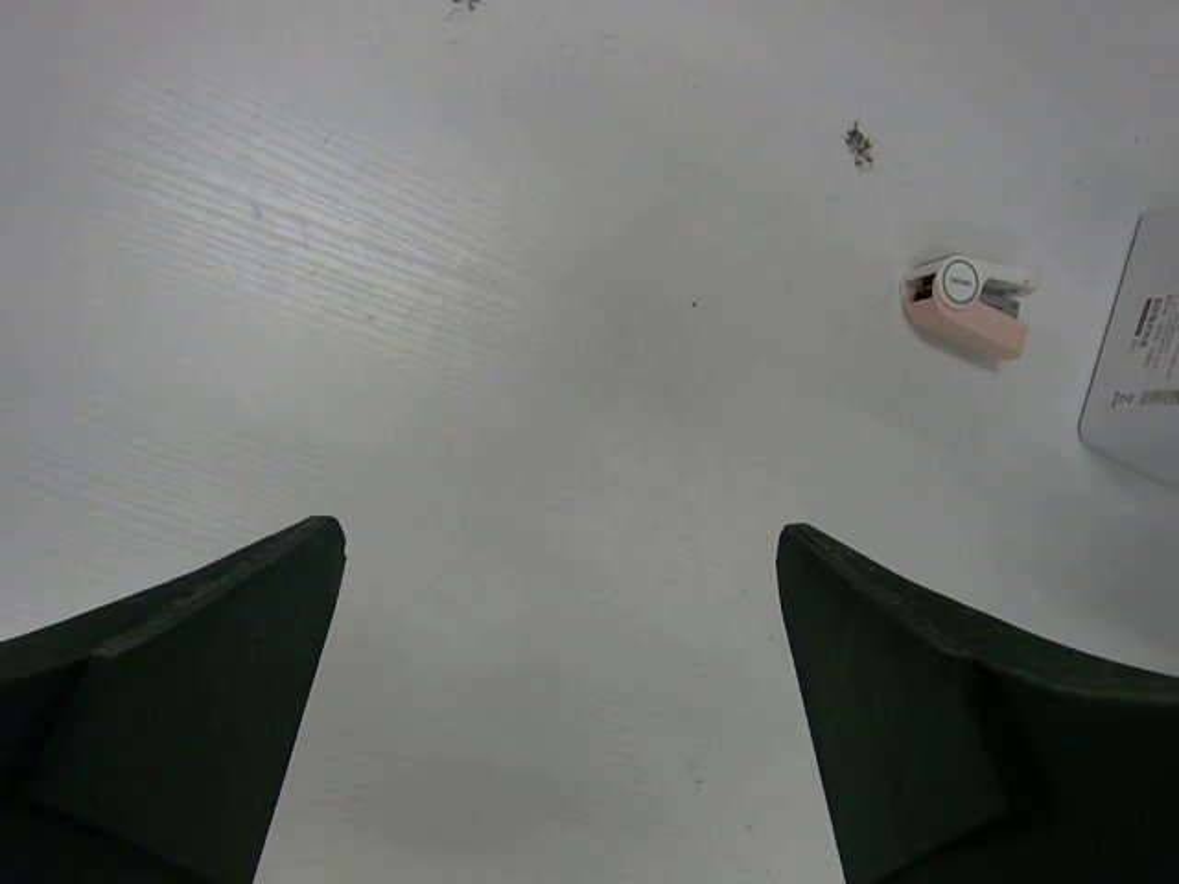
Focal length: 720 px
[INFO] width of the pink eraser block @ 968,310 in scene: 62mm
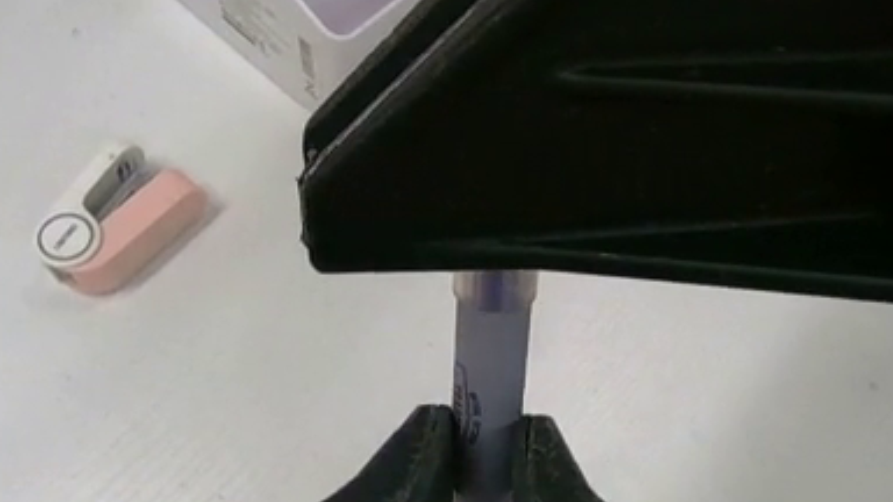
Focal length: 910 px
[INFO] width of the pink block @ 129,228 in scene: 44mm
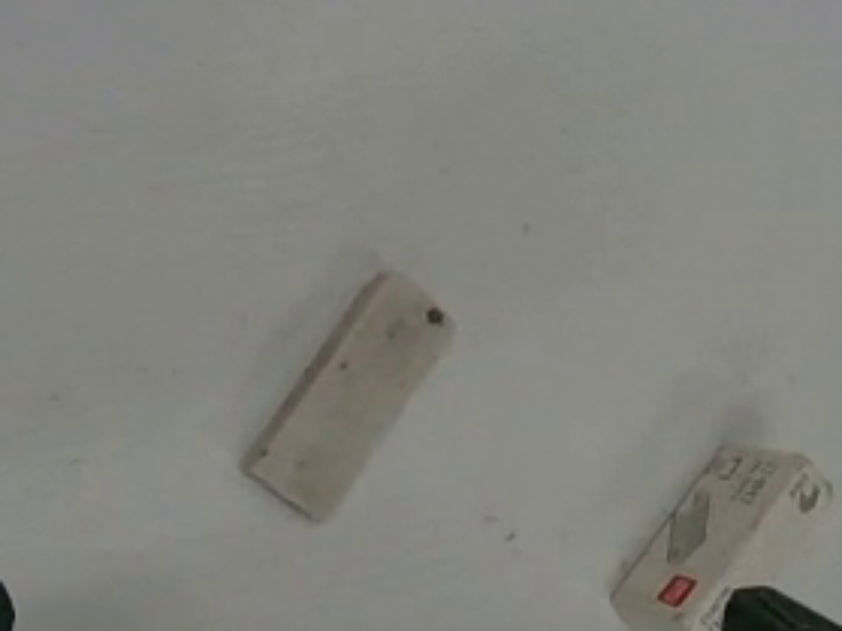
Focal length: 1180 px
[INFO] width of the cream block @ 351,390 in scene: 22mm
